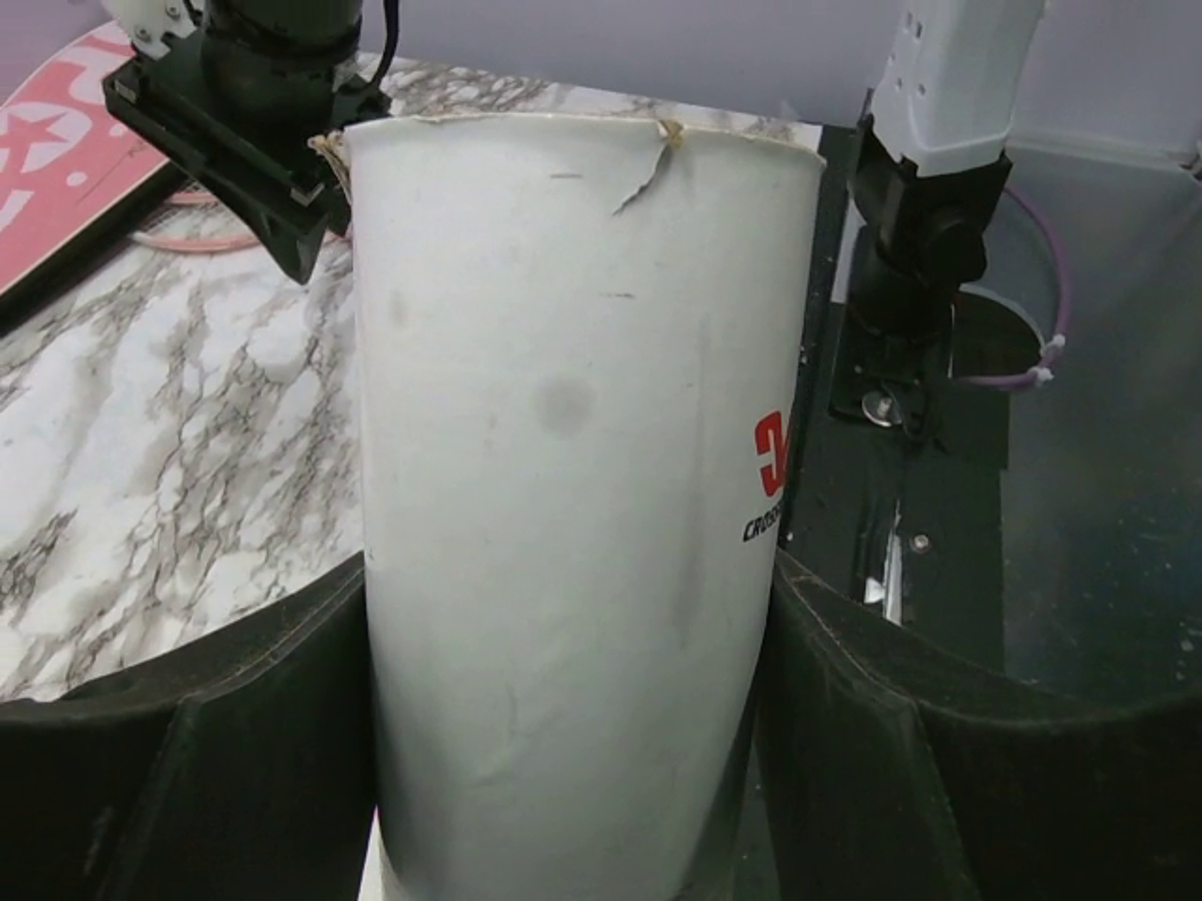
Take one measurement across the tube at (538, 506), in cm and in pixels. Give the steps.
Physical size ~ 5.5 cm
Opposite edges: (363, 506), (778, 506)
Size in the image = 778 - 363 = 415 px
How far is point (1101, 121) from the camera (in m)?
0.653
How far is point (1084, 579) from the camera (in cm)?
41.4
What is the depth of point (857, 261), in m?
0.525
